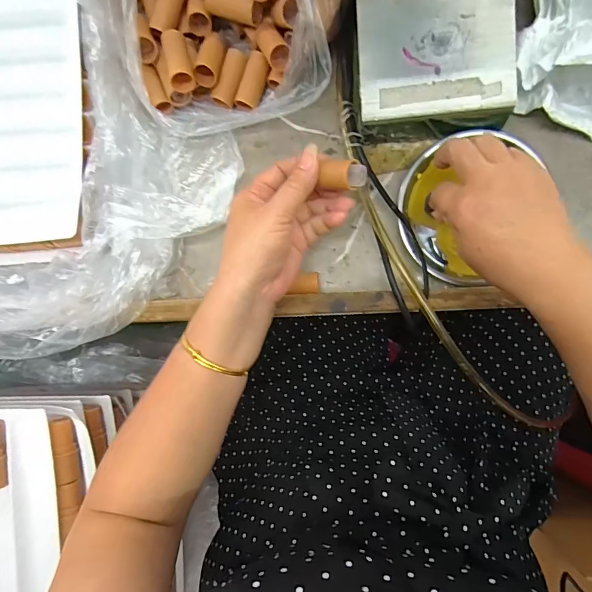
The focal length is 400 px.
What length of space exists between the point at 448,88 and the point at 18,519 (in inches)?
20.45

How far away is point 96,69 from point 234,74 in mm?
117

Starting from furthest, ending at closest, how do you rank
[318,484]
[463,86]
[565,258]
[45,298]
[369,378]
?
[369,378]
[45,298]
[463,86]
[318,484]
[565,258]

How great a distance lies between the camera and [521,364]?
429mm

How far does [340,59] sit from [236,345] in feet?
0.913

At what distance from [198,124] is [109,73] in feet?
0.269

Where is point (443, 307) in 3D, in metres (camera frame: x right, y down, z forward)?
(0.133, 0.012, 0.351)

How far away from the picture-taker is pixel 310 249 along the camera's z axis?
0.390 meters

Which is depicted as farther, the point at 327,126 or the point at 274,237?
the point at 327,126

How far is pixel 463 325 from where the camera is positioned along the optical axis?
1.600 ft

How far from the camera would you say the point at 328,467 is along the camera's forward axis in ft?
1.028

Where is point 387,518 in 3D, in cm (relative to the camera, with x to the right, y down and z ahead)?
(6.8, 16.4, 27.4)

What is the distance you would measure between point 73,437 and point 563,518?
811mm

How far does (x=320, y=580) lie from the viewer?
0.170 meters

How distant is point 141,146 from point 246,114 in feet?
0.329

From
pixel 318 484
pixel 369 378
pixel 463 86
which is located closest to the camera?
pixel 318 484

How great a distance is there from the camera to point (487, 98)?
326 mm

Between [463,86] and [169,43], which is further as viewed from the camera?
[169,43]

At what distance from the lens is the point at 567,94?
1.138 feet

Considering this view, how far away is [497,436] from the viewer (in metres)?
0.408

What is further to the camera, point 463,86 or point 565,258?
point 463,86

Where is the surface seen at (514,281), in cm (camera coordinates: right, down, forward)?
(15.0, -0.9, 26.8)

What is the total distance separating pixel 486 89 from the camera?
32.7cm
